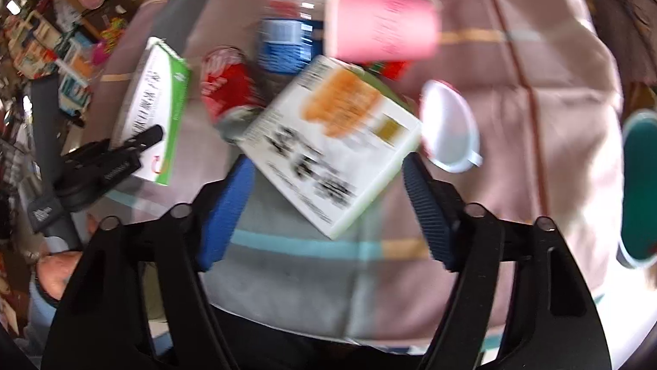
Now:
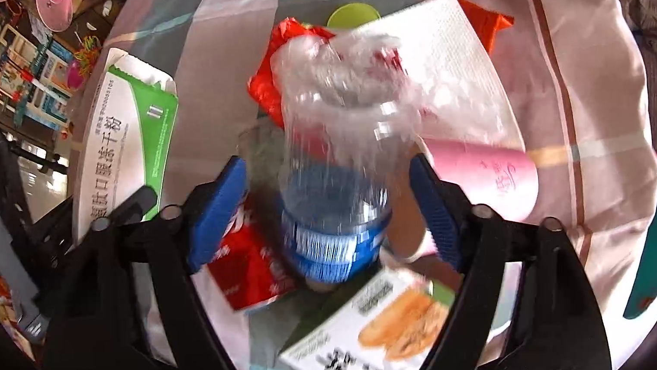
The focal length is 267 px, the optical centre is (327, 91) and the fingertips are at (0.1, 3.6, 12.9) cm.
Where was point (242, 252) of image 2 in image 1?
[233, 80]
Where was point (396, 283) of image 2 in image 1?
[332, 63]
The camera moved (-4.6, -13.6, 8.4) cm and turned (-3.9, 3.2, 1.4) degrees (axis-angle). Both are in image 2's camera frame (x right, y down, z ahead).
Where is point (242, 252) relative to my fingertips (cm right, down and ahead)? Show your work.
In image 1: (233, 80)
Lens distortion: too large to triangulate
Estimated depth ≈ 15.1 cm
Right of the camera ≈ -5.8 cm
Down from the camera ≈ 11.0 cm
From the fingertips = (right, down, depth) - fingertips = (-5.8, 11.0, 15.1) - (0.1, 3.6, 12.9) = (-5.9, 7.4, 2.2) cm
If I closed now, would that point be between the fingertips? no
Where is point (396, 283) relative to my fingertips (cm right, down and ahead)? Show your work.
In image 1: (332, 63)
Lens distortion: too large to triangulate
Estimated depth ≈ 11.2 cm
Right of the camera ≈ 3.7 cm
Down from the camera ≈ 10.3 cm
From the fingertips = (right, down, depth) - fingertips = (3.7, 10.3, 11.2) - (0.1, 3.6, 12.9) = (3.6, 6.7, -1.7) cm
If I closed now, would that point be between the fingertips? no
